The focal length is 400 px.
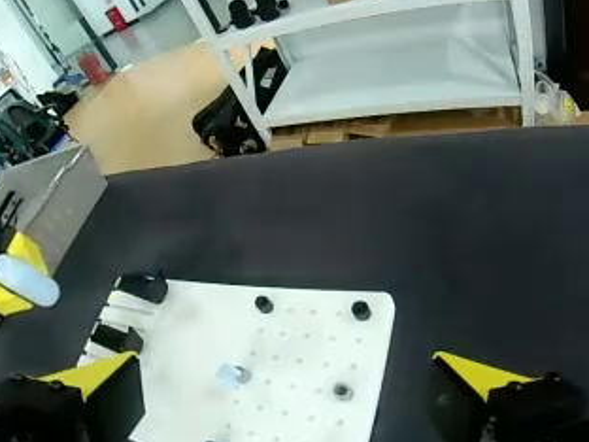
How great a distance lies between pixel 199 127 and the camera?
1.910 meters

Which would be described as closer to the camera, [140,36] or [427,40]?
[427,40]

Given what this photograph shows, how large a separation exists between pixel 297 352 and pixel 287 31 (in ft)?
4.223

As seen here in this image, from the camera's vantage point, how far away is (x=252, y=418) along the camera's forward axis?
0.260 meters

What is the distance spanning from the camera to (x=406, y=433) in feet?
0.721

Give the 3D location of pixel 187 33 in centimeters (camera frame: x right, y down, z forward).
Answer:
(-106.7, -187.6, 358.2)

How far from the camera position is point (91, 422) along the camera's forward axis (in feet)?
0.242

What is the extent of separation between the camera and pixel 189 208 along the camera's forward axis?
1.502 ft

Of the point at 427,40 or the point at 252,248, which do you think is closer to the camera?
the point at 252,248

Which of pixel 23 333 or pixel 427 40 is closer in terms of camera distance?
pixel 23 333

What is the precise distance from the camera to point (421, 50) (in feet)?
5.301

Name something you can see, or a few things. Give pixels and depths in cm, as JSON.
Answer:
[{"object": "board", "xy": [331, 337], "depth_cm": 28.1}]

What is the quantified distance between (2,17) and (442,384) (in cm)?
478.8

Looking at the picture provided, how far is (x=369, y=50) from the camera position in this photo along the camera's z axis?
5.816 feet

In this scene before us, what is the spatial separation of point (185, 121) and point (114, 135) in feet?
2.558

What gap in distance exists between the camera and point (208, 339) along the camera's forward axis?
12.56 inches

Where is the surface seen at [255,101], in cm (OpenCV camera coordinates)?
(-17.3, -53.4, 172.0)

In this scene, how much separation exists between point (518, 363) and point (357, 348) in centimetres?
11.3
